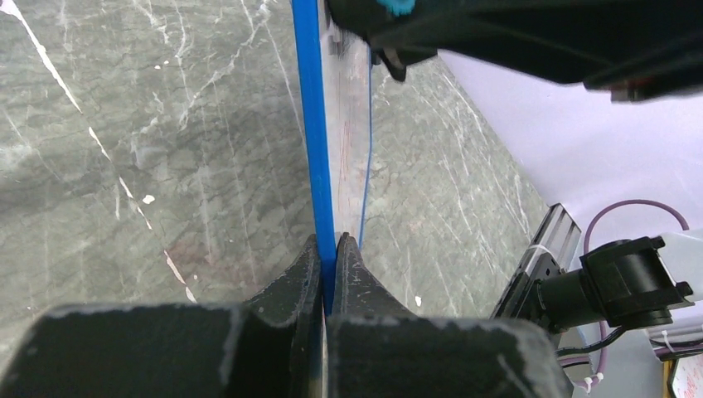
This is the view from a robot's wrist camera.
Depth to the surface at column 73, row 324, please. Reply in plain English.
Maybe 1.3 in.
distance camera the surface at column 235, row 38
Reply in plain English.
Approximately 14.1 in.
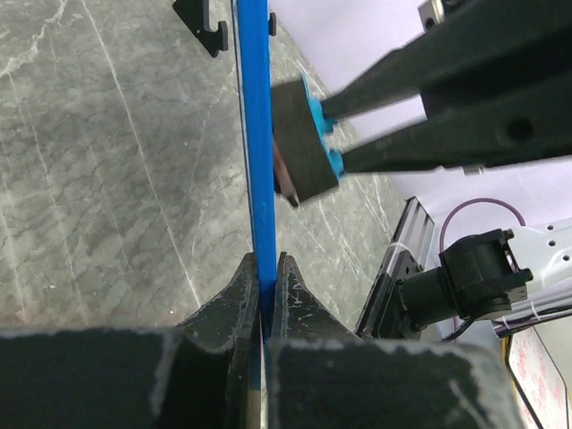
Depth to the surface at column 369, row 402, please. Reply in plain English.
Maybe 1.2 in.
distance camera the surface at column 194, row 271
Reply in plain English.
Approximately 11.6 in.
